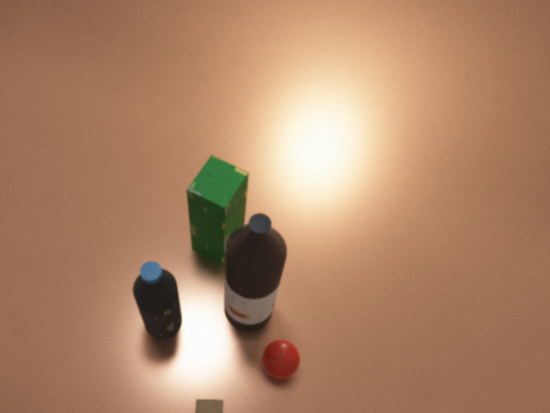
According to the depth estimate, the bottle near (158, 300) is 0.791m from the camera.
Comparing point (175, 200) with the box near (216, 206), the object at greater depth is point (175, 200).
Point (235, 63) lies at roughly 1.273m from the camera.
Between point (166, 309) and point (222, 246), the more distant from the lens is point (222, 246).
